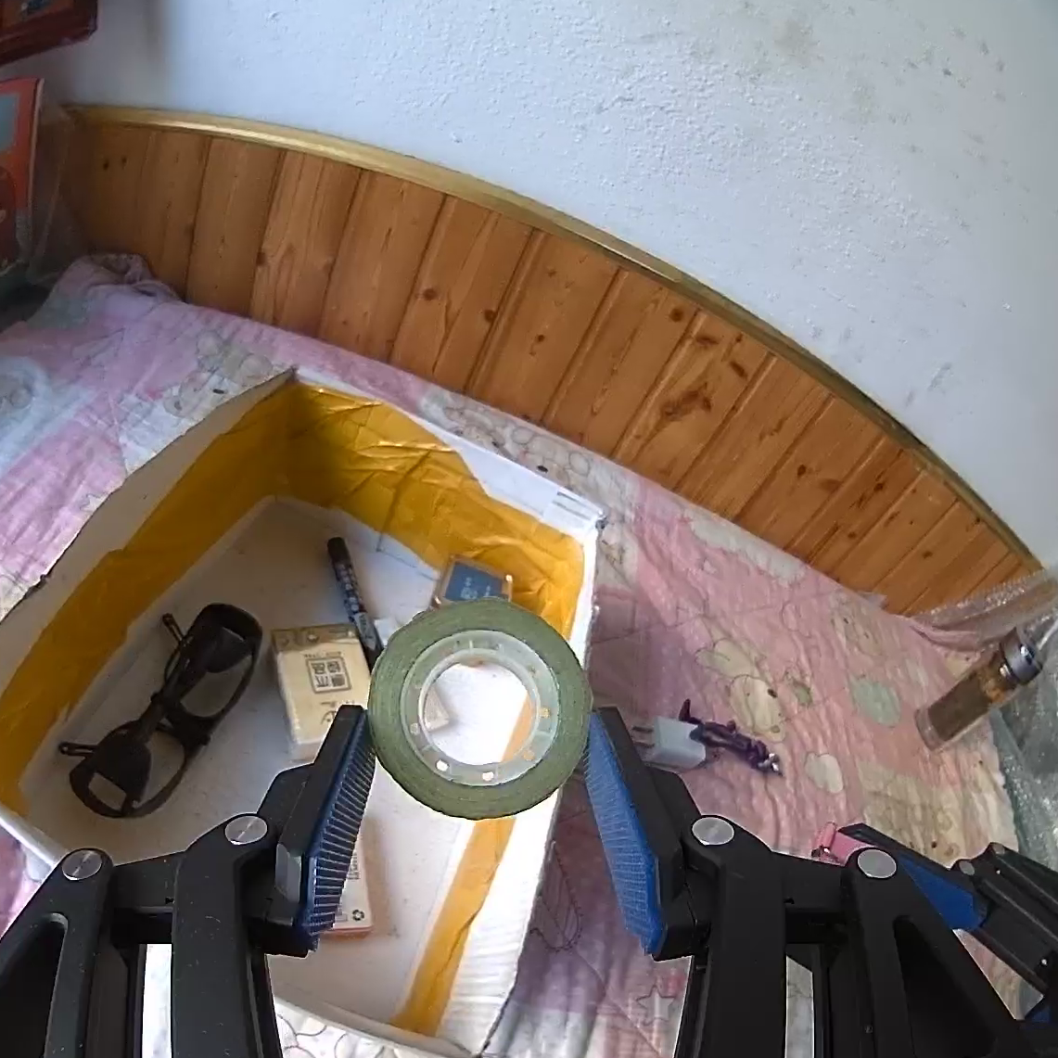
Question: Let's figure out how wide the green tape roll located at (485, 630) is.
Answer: 4.7cm.

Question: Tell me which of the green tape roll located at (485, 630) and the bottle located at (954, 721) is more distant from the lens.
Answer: The bottle.

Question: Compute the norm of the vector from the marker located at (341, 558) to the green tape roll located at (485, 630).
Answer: 28.2cm.

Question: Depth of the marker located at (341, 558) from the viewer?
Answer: 38.8cm.

